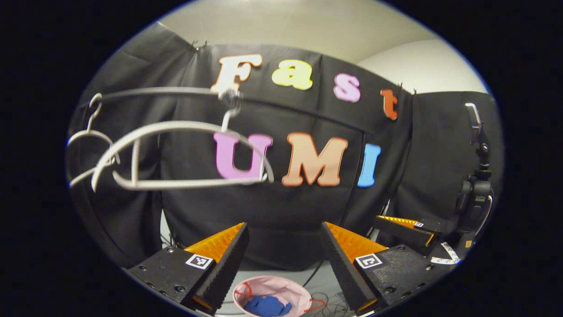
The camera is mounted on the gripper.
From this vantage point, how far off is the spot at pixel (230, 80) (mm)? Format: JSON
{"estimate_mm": 525}
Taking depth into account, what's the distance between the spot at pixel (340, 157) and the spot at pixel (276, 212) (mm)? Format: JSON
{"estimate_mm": 409}
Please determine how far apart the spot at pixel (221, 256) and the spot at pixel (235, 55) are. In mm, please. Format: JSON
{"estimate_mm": 778}
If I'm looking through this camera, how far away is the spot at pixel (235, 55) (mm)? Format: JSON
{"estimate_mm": 503}
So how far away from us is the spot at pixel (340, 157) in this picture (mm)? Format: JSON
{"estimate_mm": 629}
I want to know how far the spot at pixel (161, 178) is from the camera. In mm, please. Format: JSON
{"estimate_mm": 538}
